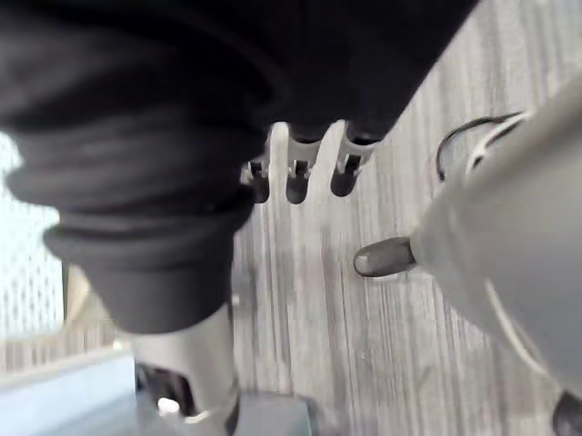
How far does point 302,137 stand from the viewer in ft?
0.400

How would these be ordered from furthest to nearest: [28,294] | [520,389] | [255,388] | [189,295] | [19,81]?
[255,388] > [520,389] > [28,294] > [189,295] > [19,81]

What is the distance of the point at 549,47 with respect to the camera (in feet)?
1.655

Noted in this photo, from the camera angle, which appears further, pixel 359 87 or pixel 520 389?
pixel 520 389

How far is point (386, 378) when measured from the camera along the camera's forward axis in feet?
1.879

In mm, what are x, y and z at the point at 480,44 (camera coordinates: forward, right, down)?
(551, 397, -378)

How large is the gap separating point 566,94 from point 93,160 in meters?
0.172

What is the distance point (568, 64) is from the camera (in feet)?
1.610

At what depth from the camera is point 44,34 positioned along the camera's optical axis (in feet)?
0.114

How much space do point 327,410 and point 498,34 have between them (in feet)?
2.832

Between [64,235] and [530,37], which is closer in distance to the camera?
[64,235]

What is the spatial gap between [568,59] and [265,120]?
2.447 feet

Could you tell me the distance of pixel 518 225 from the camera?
0.451 ft

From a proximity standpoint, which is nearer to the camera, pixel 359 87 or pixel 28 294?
pixel 359 87

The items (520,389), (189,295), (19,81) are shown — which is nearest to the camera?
(19,81)

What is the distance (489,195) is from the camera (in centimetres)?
16.2

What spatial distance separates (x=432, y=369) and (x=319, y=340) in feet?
0.754

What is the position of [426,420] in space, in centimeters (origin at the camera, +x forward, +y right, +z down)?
(53.7, 27.8, 37.0)

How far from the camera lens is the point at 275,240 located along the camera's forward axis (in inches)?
27.44

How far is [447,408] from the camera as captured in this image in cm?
52.4

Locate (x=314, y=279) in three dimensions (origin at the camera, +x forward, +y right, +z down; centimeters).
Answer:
(65.1, 7.0, 11.5)

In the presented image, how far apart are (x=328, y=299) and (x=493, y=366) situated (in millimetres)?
322

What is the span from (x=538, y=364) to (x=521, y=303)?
5.3 cm
